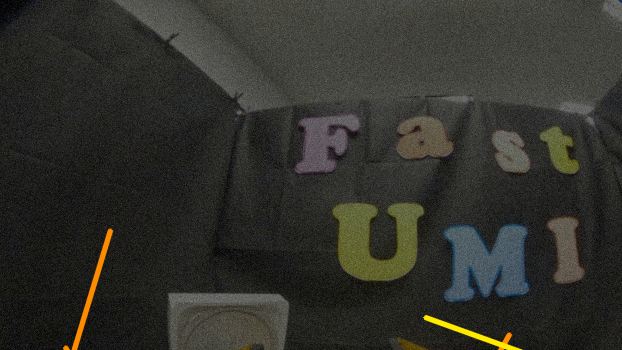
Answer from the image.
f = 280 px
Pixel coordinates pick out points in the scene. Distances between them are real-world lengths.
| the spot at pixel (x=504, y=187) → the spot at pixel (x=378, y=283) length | 25.6 inches |
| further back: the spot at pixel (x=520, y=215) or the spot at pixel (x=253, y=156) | The spot at pixel (x=253, y=156) |
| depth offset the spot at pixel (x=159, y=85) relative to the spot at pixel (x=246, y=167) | -13.8 inches |
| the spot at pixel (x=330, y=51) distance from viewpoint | 102.2 inches |
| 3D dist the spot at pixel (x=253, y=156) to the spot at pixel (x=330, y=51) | 75.8 inches |
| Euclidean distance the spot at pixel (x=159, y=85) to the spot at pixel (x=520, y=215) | 60.0 inches |
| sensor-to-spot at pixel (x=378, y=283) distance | 33.8 inches |
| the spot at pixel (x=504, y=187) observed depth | 34.5 inches |
